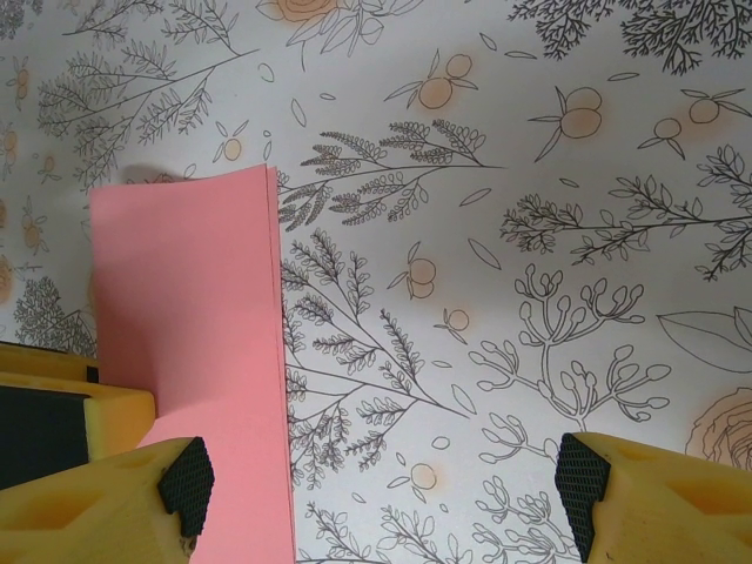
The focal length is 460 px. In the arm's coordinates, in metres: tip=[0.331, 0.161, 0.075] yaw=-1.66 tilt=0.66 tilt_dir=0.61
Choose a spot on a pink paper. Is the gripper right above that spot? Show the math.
Pink paper: pixel (186, 252)
Going straight down, the gripper lands at: (468, 398)
Offset right in the picture ≈ -0.123 m
Offset up in the picture ≈ 0.056 m
Picture right, in the arm's axes = (cos(yaw), sin(yaw)) = (cos(-1.66), sin(-1.66)) = (-0.089, -0.996)
Picture up, in the arm's axes = (-sin(yaw), cos(yaw)) = (0.996, -0.089)
Move = offset right × picture right + offset up × picture up = -0.123 × (-0.089, -0.996) + 0.056 × (0.996, -0.089) = (0.067, 0.118) m
Goal = tip + move = (0.331, 0.161) + (0.067, 0.118) = (0.398, 0.279) m
Length of the move = √(0.067² + 0.118²) = 0.136 m
Lined up (within 0.02 m)? 0.136 ≥ 0.02, so no
